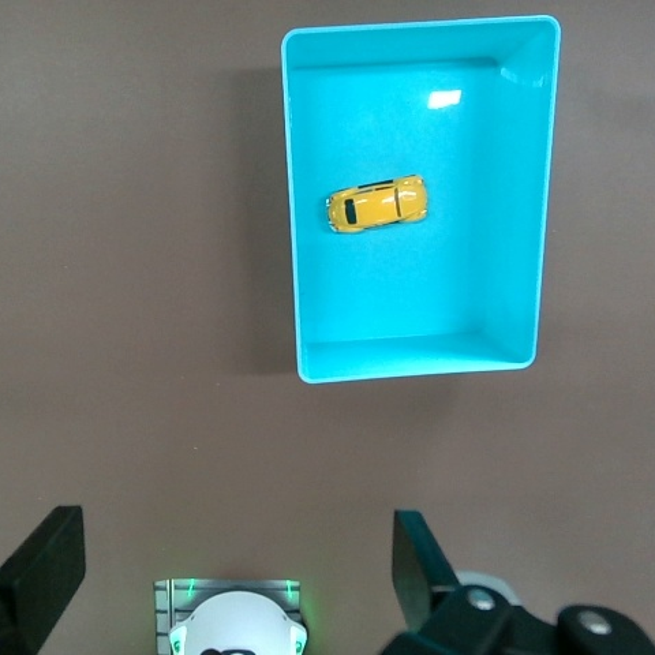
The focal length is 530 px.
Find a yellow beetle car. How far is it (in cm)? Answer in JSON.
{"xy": [390, 201], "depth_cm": 54.9}
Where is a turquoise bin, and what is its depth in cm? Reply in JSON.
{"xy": [445, 101], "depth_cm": 55.8}
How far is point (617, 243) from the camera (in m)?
0.605
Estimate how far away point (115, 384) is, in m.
0.632
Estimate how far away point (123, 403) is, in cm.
63.9
